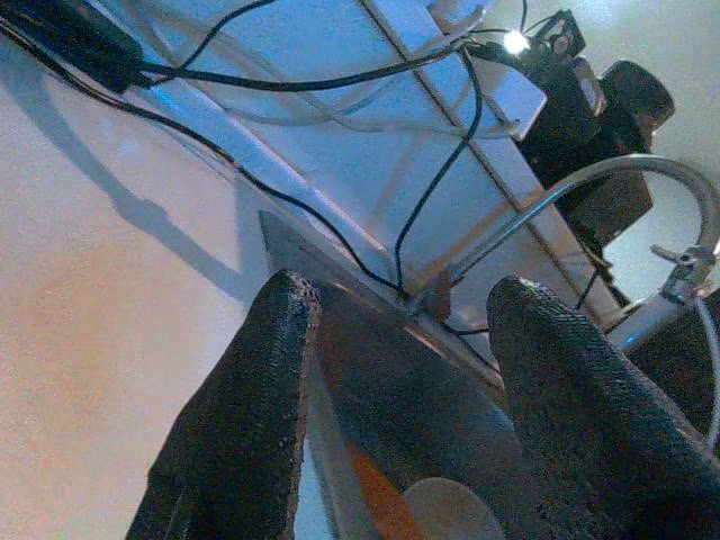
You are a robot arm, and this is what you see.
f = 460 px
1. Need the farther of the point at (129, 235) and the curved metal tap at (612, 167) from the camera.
curved metal tap at (612, 167)
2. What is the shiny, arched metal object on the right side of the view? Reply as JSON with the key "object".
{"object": "faucet"}
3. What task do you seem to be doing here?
I seem to be reaching toward the items in the sink, perhaps to pick one up.
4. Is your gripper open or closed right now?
The gripper is open.
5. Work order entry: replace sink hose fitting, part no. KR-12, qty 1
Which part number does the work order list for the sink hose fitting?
Part no. KR-12
